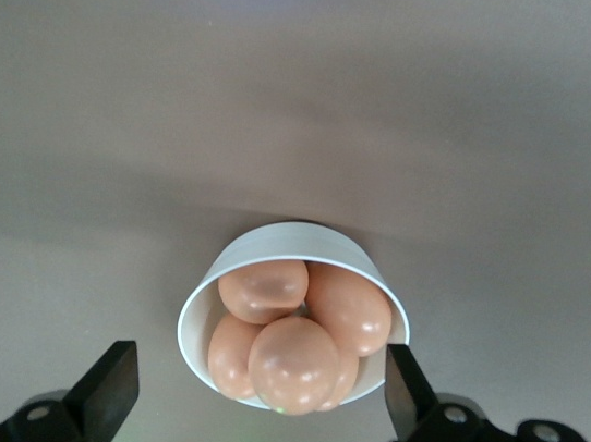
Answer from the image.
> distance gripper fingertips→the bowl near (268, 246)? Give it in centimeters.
5
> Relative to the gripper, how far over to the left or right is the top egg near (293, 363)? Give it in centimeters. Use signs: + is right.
1
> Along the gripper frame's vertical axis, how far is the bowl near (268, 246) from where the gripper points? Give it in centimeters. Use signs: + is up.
3
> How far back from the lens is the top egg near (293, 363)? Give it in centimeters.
18
